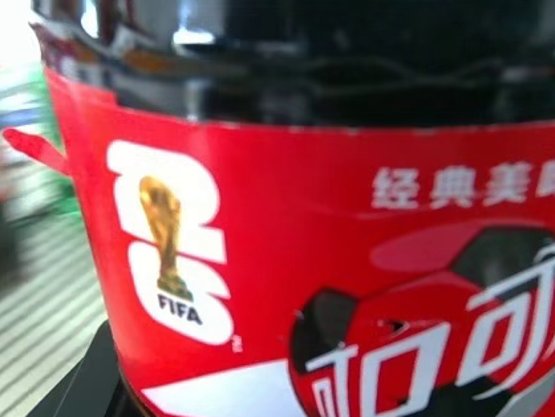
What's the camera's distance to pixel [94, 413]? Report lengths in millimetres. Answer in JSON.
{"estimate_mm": 62}
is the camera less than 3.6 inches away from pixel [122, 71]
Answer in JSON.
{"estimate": true}
